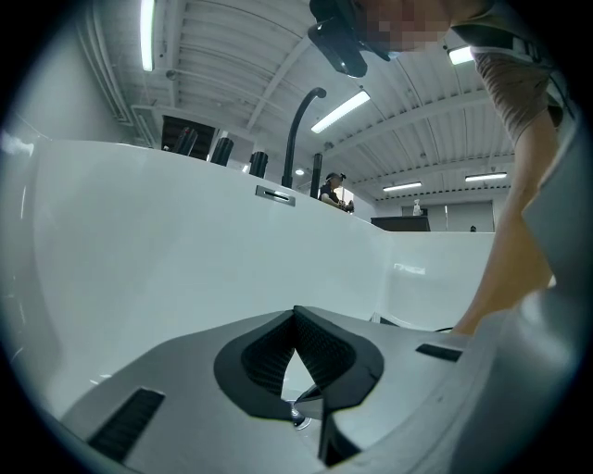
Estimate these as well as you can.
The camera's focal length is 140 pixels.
**Question:** Please compare the spot at <283, 119> and the spot at <384, 123> and say which is nearer to the camera. Answer in a sentence.
**Answer:** Depth-wise, of the spot at <283, 119> and the spot at <384, 123>, the nearer is the spot at <384, 123>.

**Question:** What's the distance to the spot at <410, 157> from the camera position? Answer in a sentence.
**Answer:** The camera sees the spot at <410, 157> at a depth of 258 centimeters.

**Question:** Need the camera-distance difference: the spot at <254, 217> minus the spot at <199, 300>. Answer in a sentence.
**Answer:** Subtracting the depth of the spot at <199, 300> from that of the spot at <254, 217> gives 8 centimeters.

**Question:** Range to the spot at <352, 165>? Answer in a sentence.
**Answer:** Along the camera's viewing axis, the spot at <352, 165> is 352 centimeters out.

**Question:** Could you work out the distance between the spot at <199, 300> and the spot at <253, 207>? Answer in a sentence.
**Answer:** The spot at <199, 300> and the spot at <253, 207> are 23 centimeters apart.

